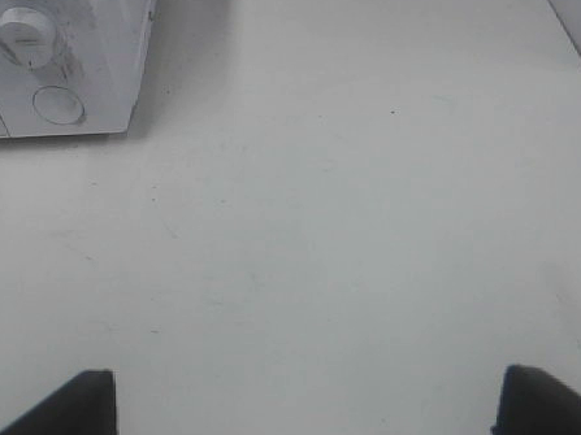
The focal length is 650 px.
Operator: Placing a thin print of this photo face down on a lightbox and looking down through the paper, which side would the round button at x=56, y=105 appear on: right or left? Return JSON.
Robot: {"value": "right"}
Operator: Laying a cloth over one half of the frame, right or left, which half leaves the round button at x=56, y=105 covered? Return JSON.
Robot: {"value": "left"}
